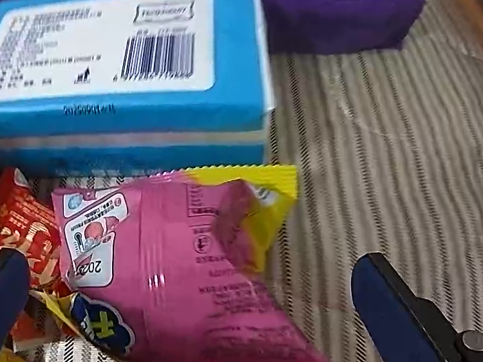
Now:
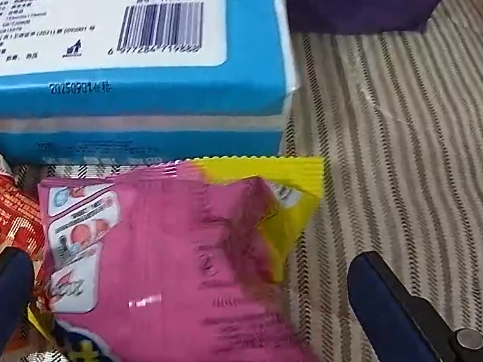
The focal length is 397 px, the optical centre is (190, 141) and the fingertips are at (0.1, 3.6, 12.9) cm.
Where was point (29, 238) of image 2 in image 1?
[45, 240]
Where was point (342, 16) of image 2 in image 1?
[323, 38]
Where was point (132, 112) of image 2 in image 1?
[135, 130]
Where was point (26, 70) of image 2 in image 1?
[41, 94]
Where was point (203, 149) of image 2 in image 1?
[196, 160]
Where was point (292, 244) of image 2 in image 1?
[272, 239]
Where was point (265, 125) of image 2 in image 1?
[250, 139]
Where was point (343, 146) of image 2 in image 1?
[323, 156]
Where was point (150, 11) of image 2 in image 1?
[148, 42]
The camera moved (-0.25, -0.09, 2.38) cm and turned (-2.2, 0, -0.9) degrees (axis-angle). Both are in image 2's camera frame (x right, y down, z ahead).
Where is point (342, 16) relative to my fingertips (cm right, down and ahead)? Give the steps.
Same point in image 1: (323, 38)
Lens distortion: too large to triangulate
Depth ≈ 19.9 cm
Right of the camera ≈ 8.3 cm
Down from the camera ≈ -6.8 cm
From the fingertips = (right, down, depth) - fingertips = (8.3, -6.8, 19.9) - (0.1, 3.6, 12.9) = (8.2, -10.4, 7.0) cm
Between the fingers? no
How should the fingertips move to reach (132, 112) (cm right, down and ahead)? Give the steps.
Same point in image 1: (135, 130)
Lens distortion: small
Corrected for the turn = (135, 130) rotated by (2.2, 0, 0.9) degrees = (135, 114)
Disparity in x = 135 - 132 = 3 px, too small to triangulate
Depth ≈ 14.0 cm
Right of the camera = (x - centre x) · depth / focal length = (132 - 190) · 14.0 / 397 = -2.0 cm
Down from the camera = (y - centre y) · depth / focal length = (112 - 141) · 14.0 / 397 = -1.0 cm
From the fingertips = (right, down, depth) - fingertips = (-2.0, -1.0, 14.0) - (0.1, 3.6, 12.9) = (-2.1, -4.6, 1.1) cm
Between the fingers? no
